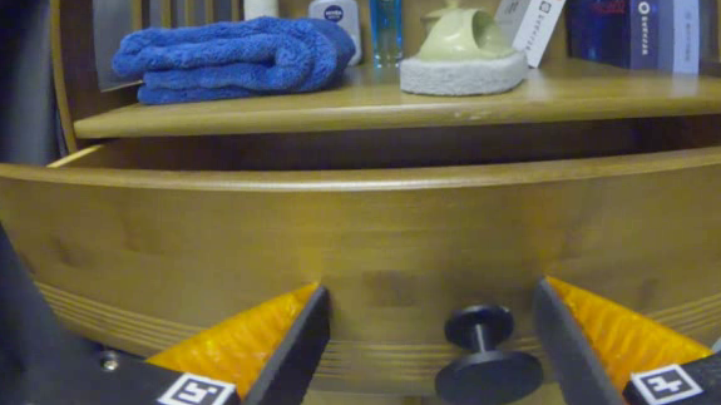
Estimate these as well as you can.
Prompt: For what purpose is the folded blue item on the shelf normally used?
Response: Drying or wiping

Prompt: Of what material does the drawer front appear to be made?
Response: Wood

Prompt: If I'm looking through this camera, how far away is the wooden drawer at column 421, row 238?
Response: 0.140 m

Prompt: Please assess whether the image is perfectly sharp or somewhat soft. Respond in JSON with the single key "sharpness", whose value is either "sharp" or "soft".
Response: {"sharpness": "soft"}

